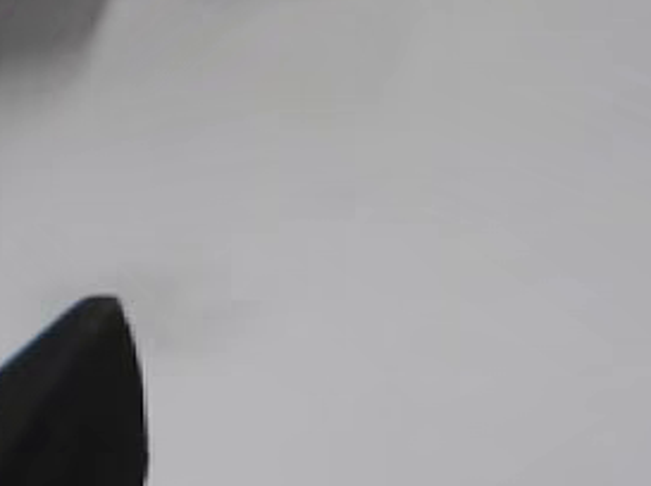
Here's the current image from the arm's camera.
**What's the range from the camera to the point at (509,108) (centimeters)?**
41.6 centimeters

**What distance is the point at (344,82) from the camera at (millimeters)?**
428 millimeters

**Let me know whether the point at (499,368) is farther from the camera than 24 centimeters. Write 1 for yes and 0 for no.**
1

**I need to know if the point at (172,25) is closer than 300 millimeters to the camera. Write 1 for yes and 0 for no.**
0

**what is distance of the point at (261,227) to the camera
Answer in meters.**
0.395 meters

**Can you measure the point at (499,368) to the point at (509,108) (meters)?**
0.104 meters

